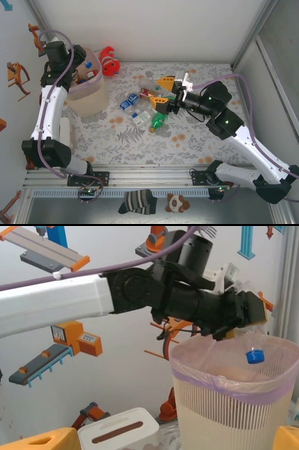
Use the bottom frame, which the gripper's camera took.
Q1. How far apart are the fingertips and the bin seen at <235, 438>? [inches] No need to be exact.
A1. The distance from the fingertips to the bin seen at <235, 438> is 17 inches.

